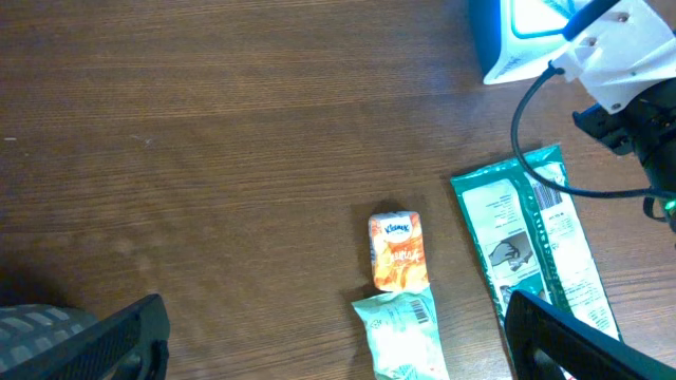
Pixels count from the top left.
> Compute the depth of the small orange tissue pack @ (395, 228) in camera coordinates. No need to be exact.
Estimated at 35 centimetres.
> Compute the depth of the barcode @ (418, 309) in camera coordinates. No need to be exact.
Estimated at 34 centimetres.
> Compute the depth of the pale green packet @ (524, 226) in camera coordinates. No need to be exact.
Estimated at 38 centimetres.
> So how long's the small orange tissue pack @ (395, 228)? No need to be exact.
Probably 8 centimetres.
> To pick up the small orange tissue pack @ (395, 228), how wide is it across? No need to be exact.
Roughly 5 centimetres.
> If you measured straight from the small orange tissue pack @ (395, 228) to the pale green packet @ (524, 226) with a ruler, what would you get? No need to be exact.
About 15 centimetres, straight-line.
